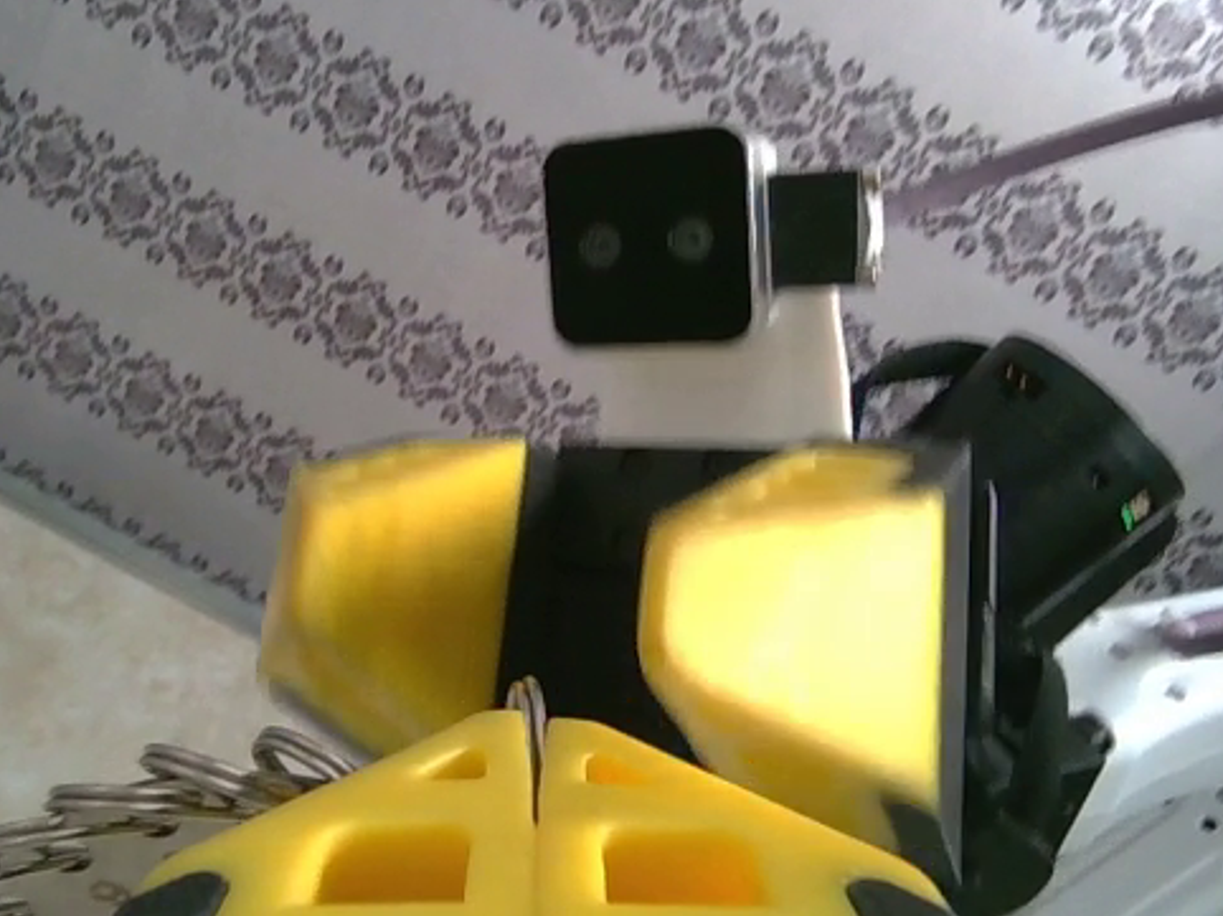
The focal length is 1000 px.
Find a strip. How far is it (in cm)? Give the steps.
Location: (194, 232)
Edge pixels: (237, 306), (277, 232)
Size in pixels = √((277 - 237)² + (306 - 232)²) = 84 px
True size ≈ 6.1 cm
Depth = focal length · true size / size in pixels = 1000 · 6.1 / 84 = 72.6 cm
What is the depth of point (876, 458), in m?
0.14
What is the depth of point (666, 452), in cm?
18.4
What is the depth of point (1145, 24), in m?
0.57
